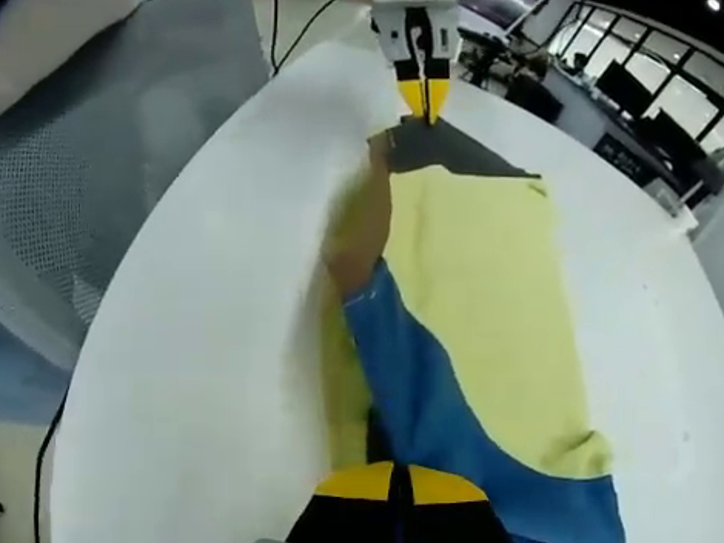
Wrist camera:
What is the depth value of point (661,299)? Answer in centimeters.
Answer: Approx. 35.4 centimeters.
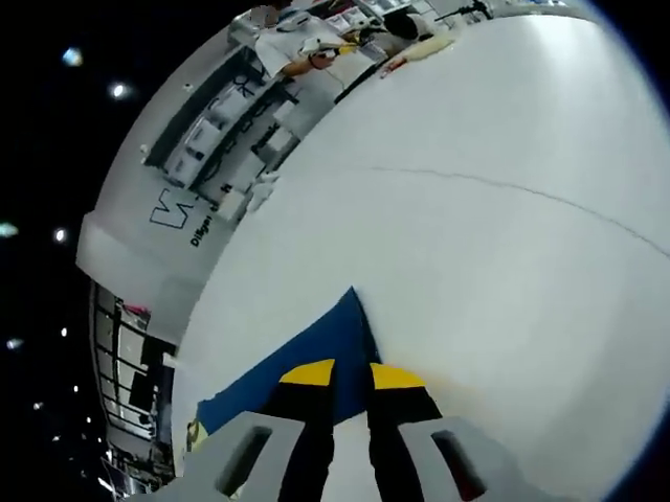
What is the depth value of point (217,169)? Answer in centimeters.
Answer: Approx. 199.1 centimeters.
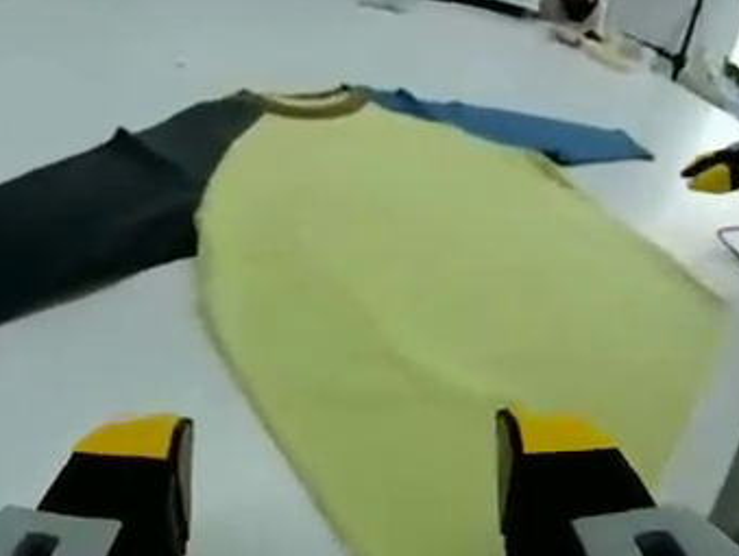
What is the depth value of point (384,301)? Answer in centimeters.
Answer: Approx. 25.3 centimeters.
